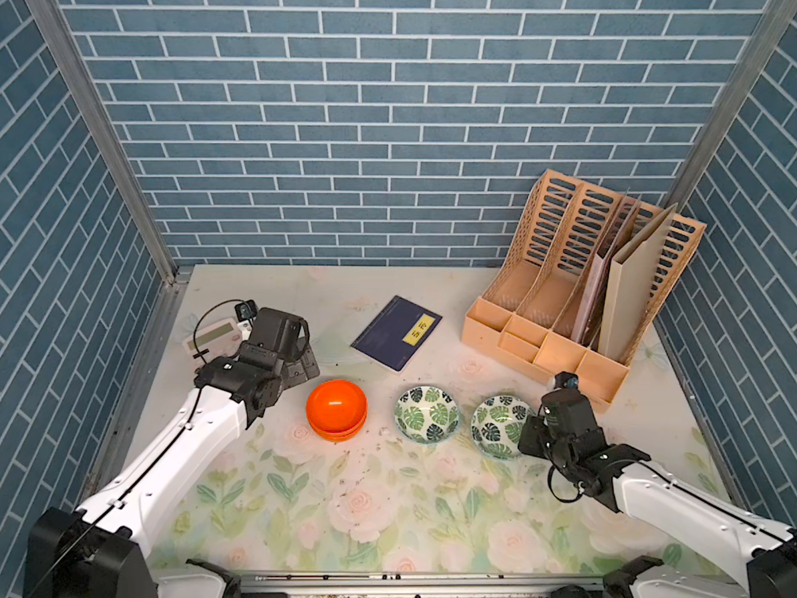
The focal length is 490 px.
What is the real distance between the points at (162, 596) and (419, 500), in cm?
48.0
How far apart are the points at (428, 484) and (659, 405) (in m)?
0.51
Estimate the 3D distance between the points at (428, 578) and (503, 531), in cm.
14.8
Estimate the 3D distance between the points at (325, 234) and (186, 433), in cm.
76.0
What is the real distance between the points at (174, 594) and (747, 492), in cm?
98.1
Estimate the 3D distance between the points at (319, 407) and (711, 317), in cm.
80.8
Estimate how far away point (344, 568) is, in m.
0.80
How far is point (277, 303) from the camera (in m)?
1.17
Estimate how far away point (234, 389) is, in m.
0.56
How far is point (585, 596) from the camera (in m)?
0.77
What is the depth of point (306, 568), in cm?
80.3
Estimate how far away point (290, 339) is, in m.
0.66
